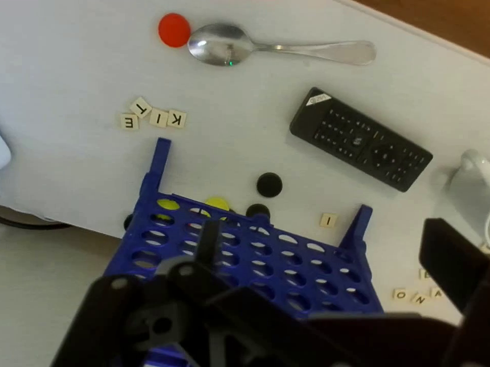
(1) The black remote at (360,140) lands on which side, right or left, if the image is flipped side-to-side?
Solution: left
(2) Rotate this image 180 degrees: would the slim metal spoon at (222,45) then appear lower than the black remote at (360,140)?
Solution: yes
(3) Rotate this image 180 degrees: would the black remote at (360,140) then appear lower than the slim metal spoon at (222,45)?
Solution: no
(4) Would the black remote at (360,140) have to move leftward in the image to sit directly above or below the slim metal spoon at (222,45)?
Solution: yes
